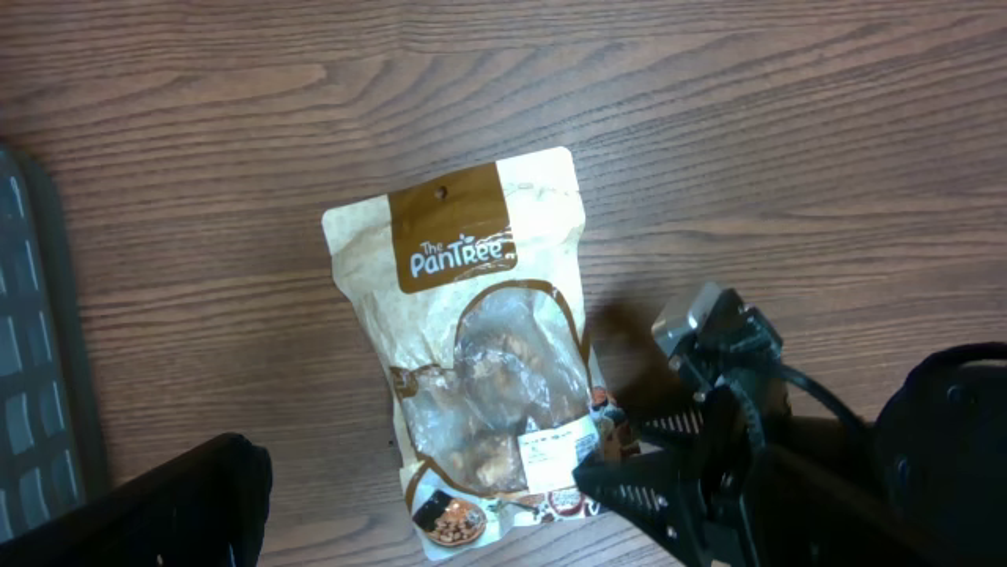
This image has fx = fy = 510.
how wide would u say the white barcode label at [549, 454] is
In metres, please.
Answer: 0.05 metres
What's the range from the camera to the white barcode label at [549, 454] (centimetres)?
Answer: 30 centimetres
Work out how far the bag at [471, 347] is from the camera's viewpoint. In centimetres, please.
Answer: 30 centimetres
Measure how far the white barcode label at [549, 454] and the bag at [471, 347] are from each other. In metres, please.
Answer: 0.08 metres
